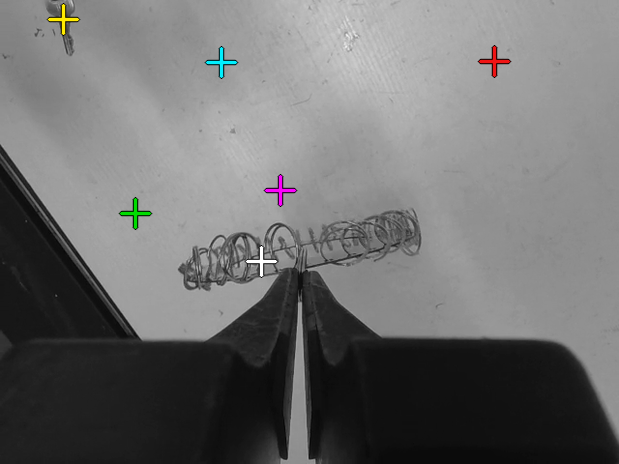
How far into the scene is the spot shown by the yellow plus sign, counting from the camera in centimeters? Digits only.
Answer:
34
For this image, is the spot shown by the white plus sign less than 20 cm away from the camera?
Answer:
No
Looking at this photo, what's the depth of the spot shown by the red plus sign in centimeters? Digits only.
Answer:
30
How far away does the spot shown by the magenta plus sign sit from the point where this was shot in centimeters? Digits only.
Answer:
36
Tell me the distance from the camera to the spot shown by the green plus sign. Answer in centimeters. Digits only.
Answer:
39
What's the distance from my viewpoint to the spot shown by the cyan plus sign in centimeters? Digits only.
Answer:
33
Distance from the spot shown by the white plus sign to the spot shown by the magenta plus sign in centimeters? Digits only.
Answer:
7
